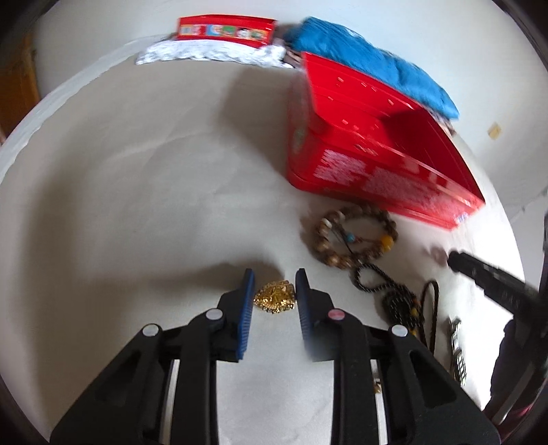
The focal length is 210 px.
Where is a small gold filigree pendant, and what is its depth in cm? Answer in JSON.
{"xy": [275, 300], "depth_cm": 11.8}
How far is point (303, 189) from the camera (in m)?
0.176
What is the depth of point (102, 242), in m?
0.113
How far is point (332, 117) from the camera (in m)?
0.266
